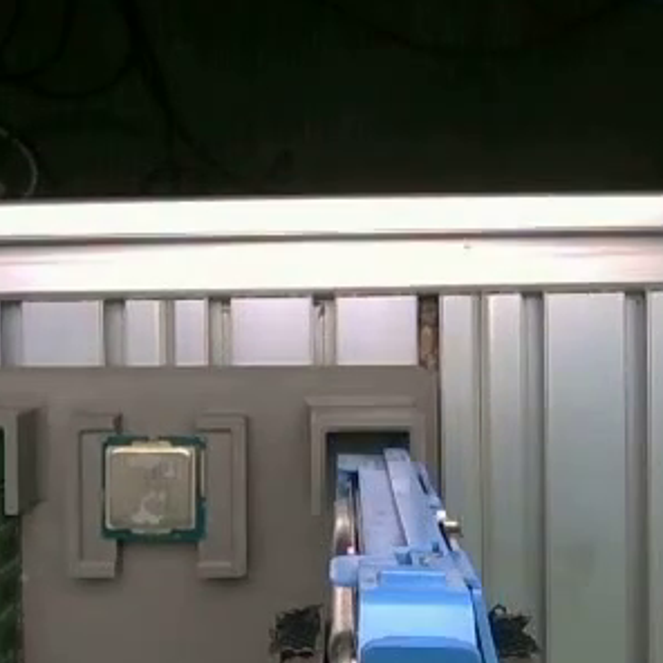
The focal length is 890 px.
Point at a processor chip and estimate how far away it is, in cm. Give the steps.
Position in the image: (151, 473)
Edge pixels: (153, 440), (153, 538)
Size in the image = 538 - 440 = 98 px
Actual size ~ 3.5 cm
Distance from the camera = focal length * actual size / size in the image = 890 * 3.5 / 98 = 31.8 cm
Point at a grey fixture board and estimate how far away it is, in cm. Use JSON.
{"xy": [137, 630], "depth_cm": 32.7}
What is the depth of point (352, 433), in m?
0.314
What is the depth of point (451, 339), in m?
0.336
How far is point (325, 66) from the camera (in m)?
1.146
